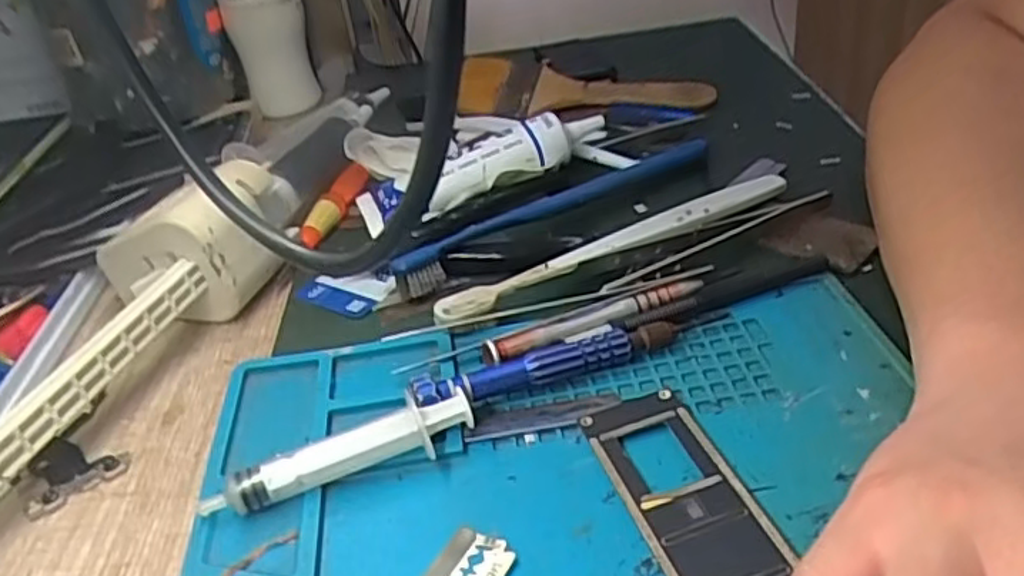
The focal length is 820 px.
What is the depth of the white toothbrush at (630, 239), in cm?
36.0
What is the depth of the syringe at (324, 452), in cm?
27.1
